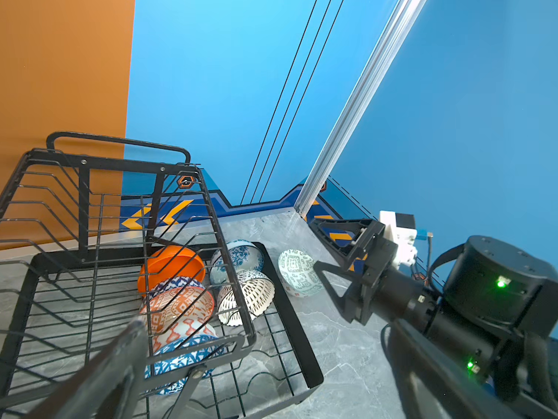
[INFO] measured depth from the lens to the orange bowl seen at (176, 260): 42 cm
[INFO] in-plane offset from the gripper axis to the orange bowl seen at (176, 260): left 15 cm and down 20 cm
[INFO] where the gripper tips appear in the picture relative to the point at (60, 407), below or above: above
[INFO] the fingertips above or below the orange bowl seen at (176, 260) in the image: below
